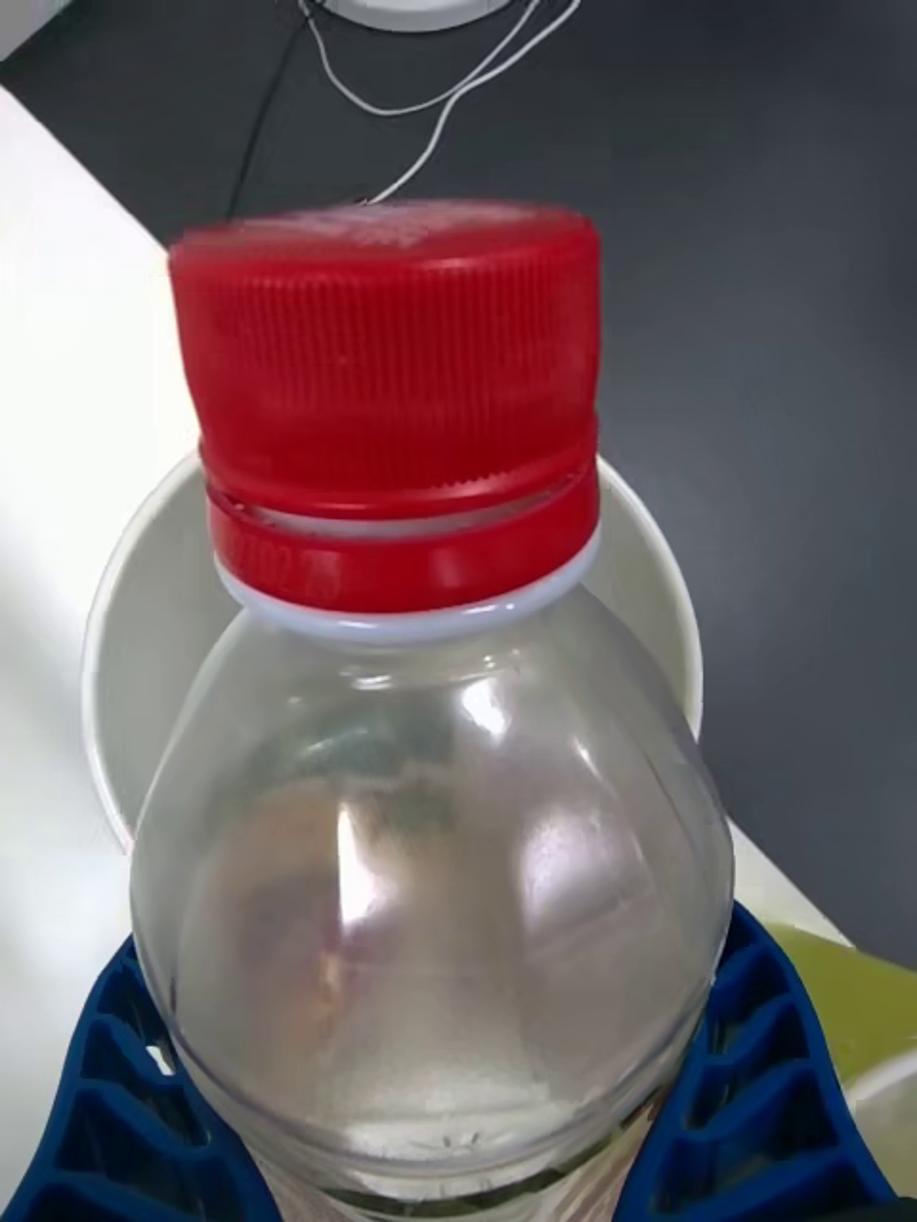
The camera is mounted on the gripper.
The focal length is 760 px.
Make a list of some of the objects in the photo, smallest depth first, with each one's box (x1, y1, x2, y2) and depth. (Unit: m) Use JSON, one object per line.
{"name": "white bowl", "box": [82, 456, 703, 850], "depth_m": 0.288}
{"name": "white round base", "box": [325, 0, 510, 32], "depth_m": 1.372}
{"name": "white cable", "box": [369, 0, 583, 204], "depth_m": 1.396}

